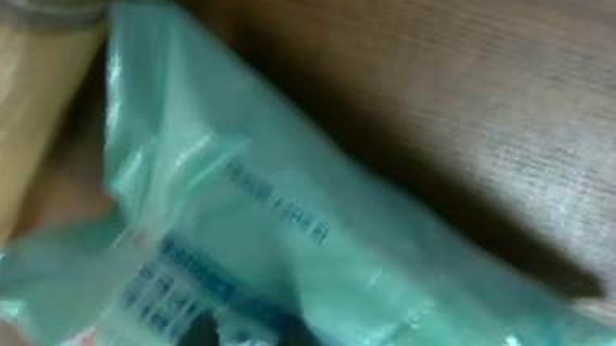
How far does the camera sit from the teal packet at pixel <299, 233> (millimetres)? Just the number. 95
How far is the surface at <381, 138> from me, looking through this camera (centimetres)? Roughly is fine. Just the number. 11
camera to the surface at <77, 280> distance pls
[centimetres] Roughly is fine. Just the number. 10
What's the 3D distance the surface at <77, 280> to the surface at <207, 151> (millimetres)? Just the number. 41
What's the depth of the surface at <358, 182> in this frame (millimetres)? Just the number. 102
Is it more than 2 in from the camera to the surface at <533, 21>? yes
